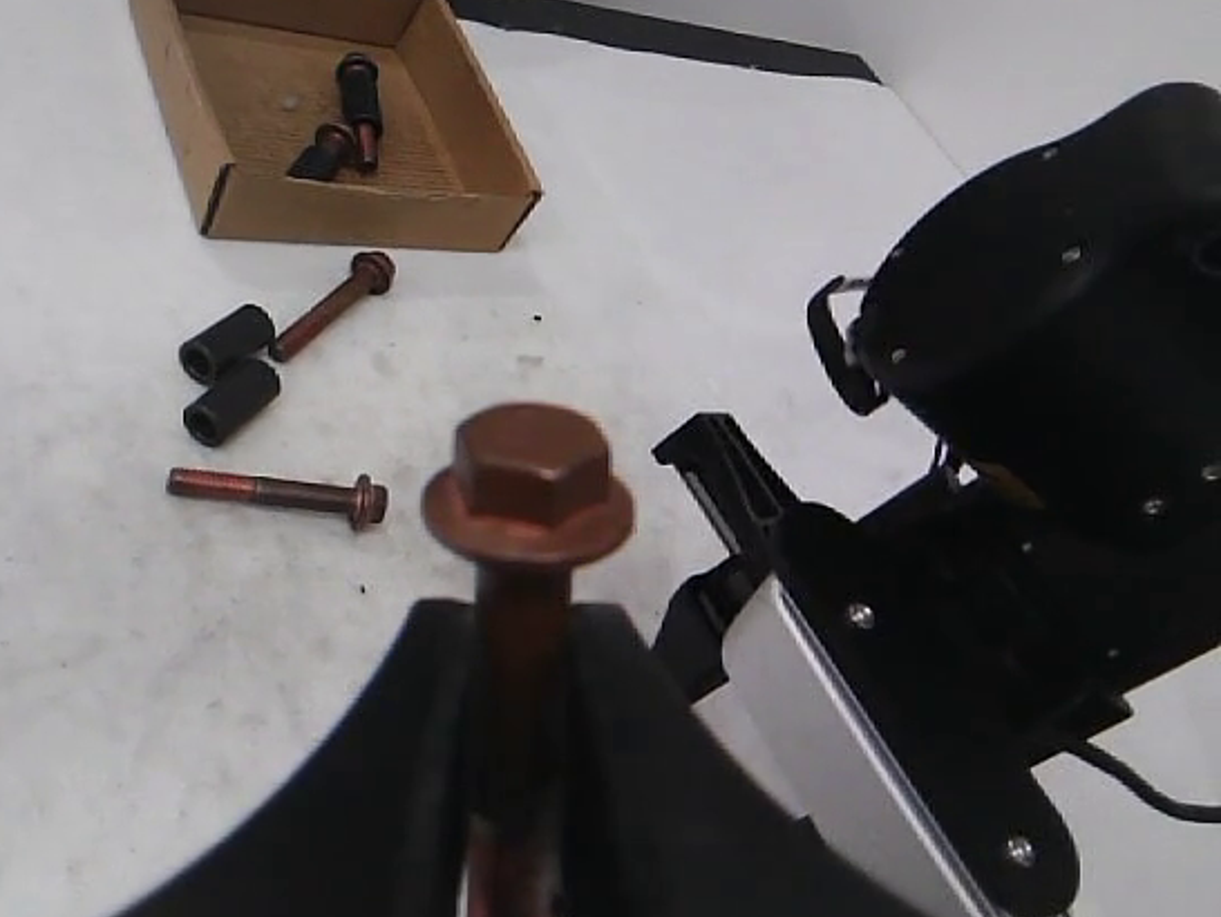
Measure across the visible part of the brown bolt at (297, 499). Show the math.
True size ≈ 7.2 cm
Endpoints: (175, 495), (387, 503)
Apparent size = √((387 - 175)² + (503 - 495)²) = 212 px
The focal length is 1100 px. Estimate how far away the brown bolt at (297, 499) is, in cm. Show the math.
Depth = focal length × true size / apparent size = 1100 × 7.2 / 212 = 37.4 cm
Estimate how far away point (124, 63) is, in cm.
50.0
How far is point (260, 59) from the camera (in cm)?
54.4
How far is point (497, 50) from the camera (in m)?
0.663
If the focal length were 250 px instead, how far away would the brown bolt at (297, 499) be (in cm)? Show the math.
Depth = focal length × true size / apparent size = 250 × 7.2 / 212 = 8.5 cm
